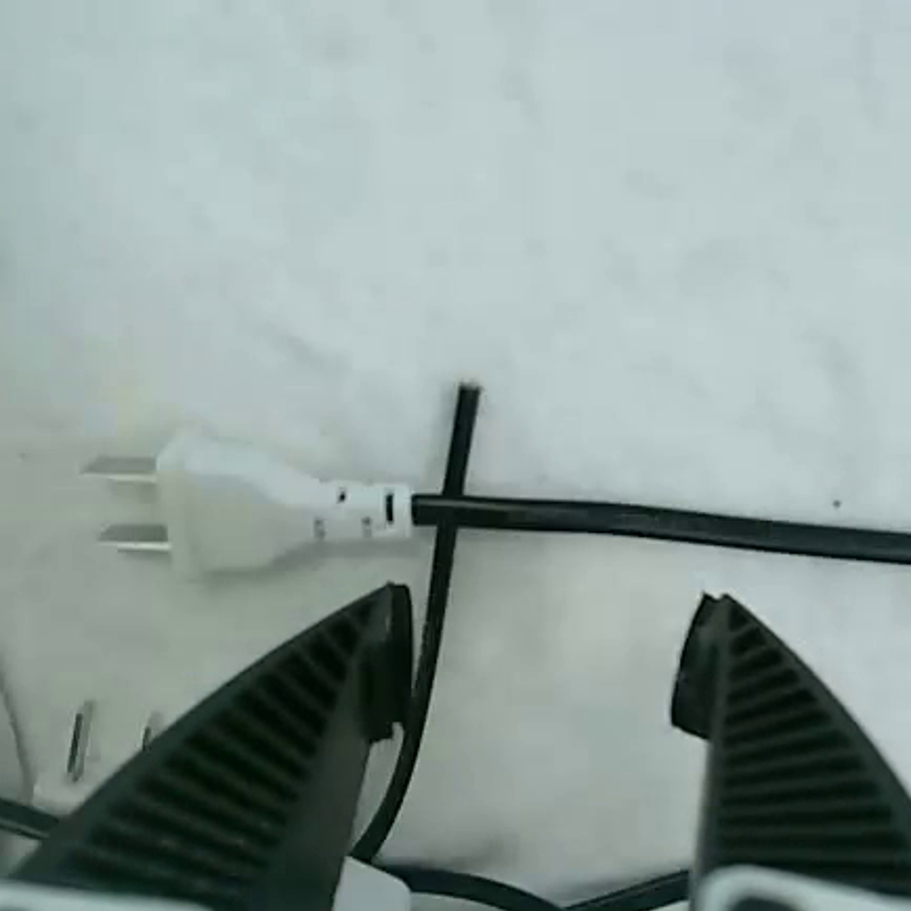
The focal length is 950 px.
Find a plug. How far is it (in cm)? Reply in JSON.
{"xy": [236, 509], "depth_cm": 15.9}
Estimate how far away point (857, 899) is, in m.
0.078
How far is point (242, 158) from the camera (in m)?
0.138
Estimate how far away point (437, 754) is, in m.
0.176
